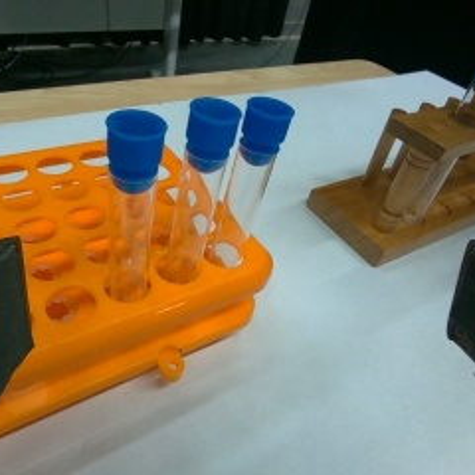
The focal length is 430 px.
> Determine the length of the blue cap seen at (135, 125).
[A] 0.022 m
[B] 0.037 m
A
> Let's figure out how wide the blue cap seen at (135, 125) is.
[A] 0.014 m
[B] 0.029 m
A
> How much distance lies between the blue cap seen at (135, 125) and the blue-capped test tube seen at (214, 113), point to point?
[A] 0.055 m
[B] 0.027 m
B
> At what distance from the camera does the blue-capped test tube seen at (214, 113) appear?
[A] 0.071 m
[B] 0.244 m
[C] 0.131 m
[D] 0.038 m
C
